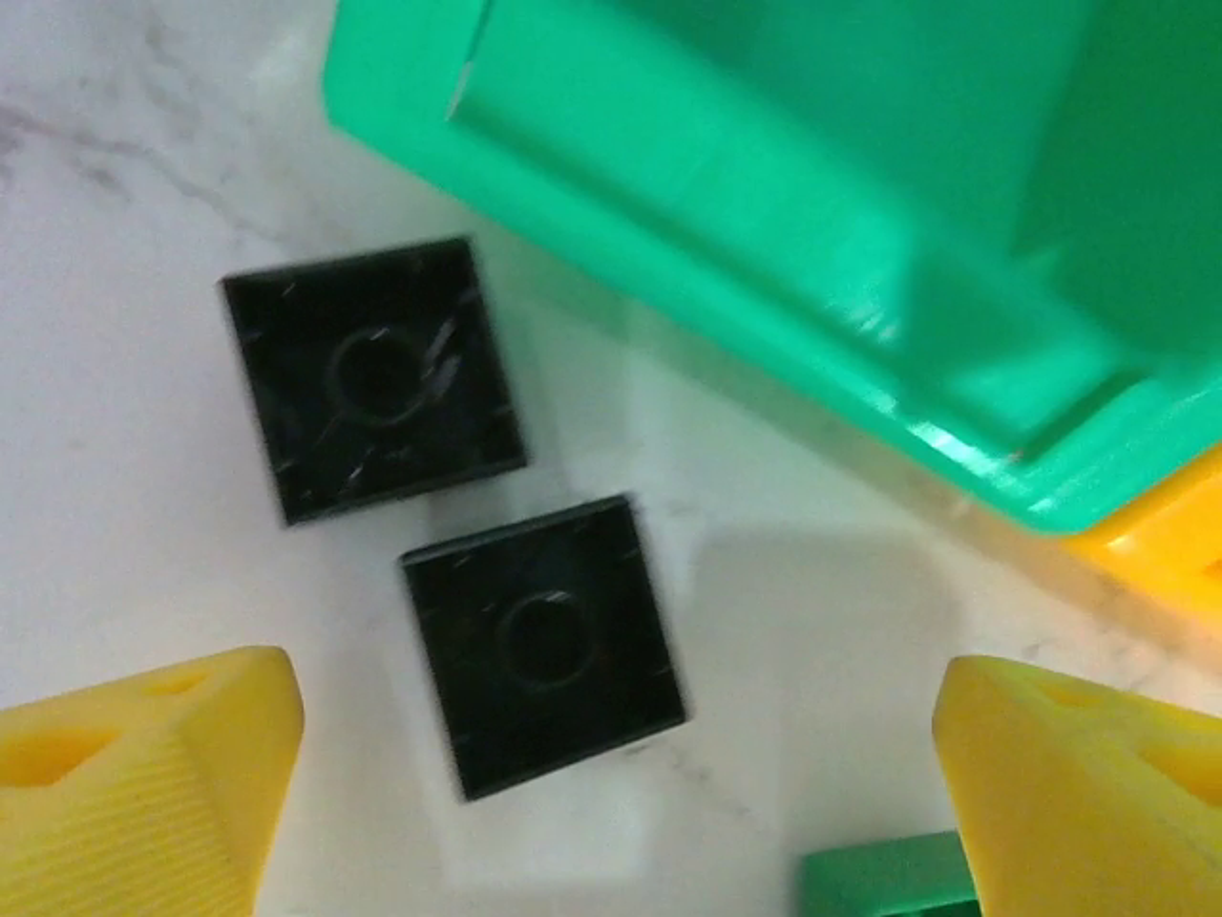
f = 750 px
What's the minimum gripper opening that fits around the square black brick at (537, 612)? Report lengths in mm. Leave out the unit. 30
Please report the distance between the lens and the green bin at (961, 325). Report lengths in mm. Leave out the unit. 96
